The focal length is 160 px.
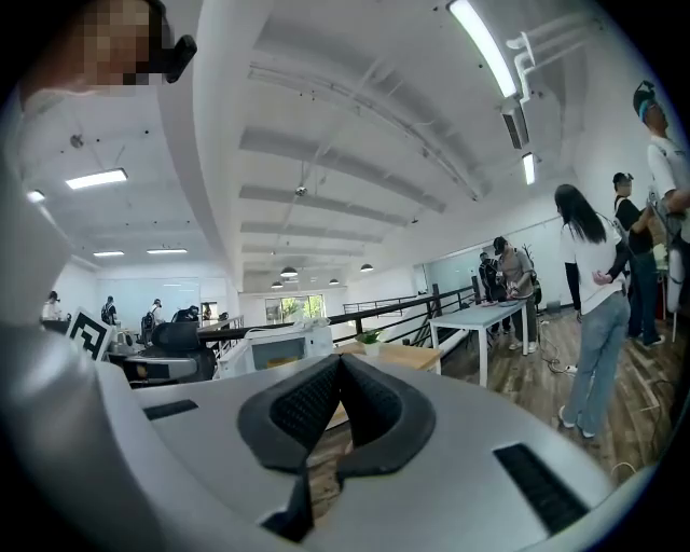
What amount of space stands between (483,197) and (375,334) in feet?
17.589

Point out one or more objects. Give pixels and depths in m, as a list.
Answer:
- microwave [278, 346]: 0.875 m

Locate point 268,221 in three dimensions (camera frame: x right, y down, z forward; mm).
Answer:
(-2214, -1557, 4557)

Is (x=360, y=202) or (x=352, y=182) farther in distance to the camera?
(x=360, y=202)

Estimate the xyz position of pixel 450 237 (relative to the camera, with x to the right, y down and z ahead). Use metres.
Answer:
(3.441, -1.146, 4.653)

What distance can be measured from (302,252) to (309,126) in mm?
4620

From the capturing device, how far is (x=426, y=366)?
0.758 meters

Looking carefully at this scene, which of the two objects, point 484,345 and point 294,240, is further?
point 294,240

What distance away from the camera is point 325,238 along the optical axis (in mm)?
5950

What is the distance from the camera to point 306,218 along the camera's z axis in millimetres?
4746

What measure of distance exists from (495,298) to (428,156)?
9.671 ft

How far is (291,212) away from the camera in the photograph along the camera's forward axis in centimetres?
429.7

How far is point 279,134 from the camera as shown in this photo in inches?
78.10

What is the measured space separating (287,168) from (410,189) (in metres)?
2.989

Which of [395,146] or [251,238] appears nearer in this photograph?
[395,146]

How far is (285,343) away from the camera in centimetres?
89.0

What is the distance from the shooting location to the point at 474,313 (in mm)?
1678

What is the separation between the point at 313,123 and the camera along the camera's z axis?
190.3 centimetres
